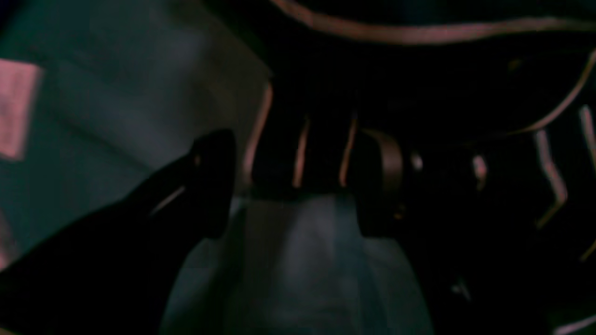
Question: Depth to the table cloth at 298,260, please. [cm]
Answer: Around 15.5 centimeters.

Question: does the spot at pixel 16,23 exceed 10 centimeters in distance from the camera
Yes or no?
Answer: Yes

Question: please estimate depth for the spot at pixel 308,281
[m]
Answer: It's about 0.155 meters away.

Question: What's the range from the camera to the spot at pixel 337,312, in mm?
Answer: Its depth is about 152 millimeters.

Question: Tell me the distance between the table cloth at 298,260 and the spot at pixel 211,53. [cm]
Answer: The distance is about 14.1 centimeters.

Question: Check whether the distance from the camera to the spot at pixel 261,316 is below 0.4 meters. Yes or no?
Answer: Yes

